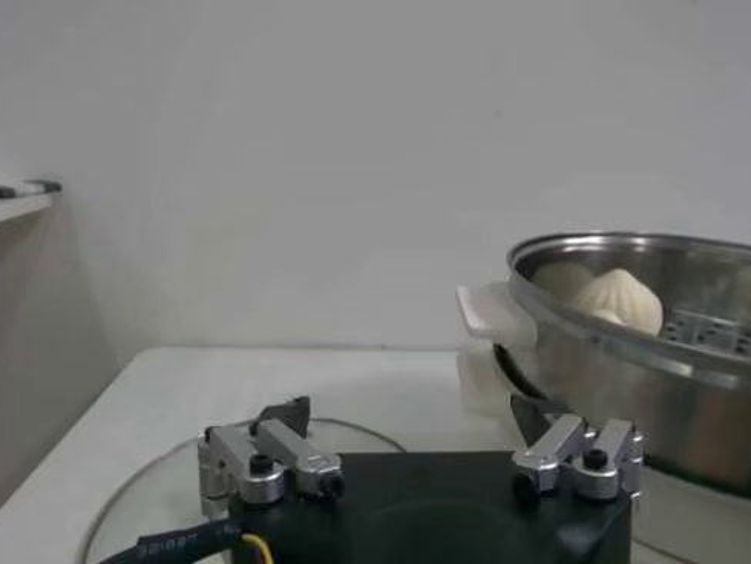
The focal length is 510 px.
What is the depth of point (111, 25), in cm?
58.2
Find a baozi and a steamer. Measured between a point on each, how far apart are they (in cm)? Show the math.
Baozi: at (619, 299), depth ≈ 42.6 cm
Steamer: at (688, 359), depth ≈ 24.6 cm
Difference in the image plane ≈ 5.7 cm
Depth difference = 42.6 - 24.6 = 18.0 cm
Total distance = sqrt(difference in the image plane^2 + depth difference^2) = sqrt(5.7^2 + 18.0^2) = 18.9 cm
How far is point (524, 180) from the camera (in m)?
0.658
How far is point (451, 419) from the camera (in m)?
0.566
